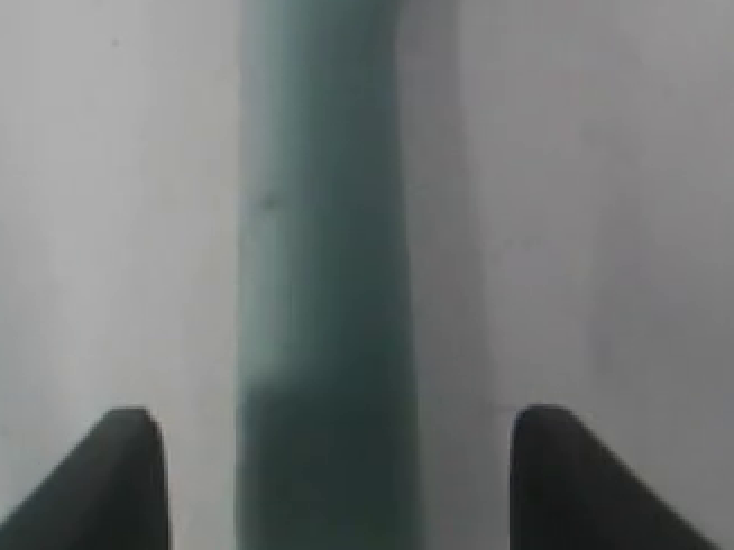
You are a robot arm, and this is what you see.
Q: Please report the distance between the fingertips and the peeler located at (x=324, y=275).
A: Close to 0.026 meters.
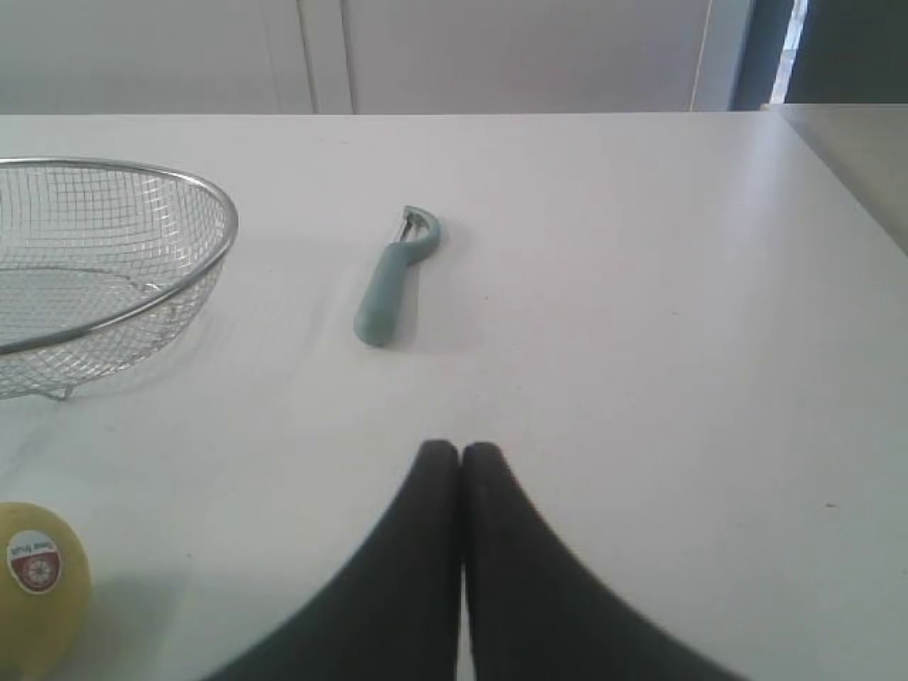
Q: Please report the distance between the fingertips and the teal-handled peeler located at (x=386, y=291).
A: Close to 0.319 meters.
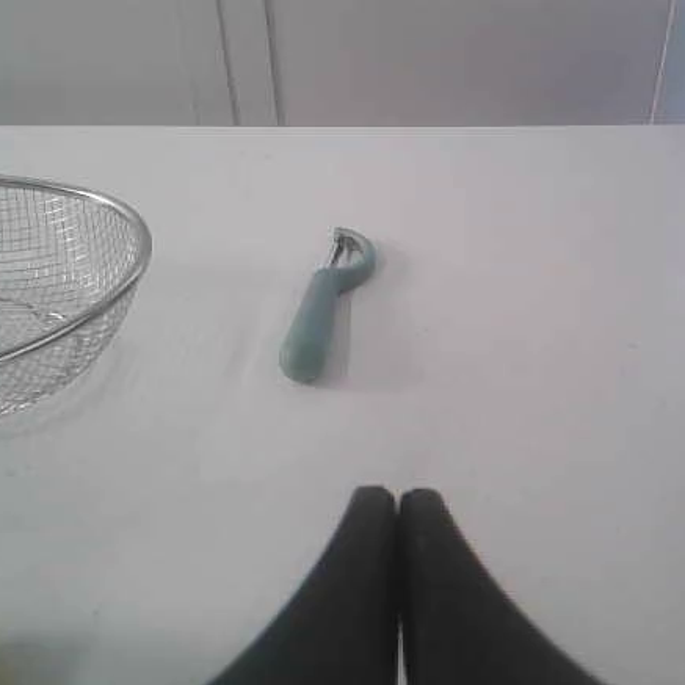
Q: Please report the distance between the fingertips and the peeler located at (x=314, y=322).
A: Close to 0.320 meters.
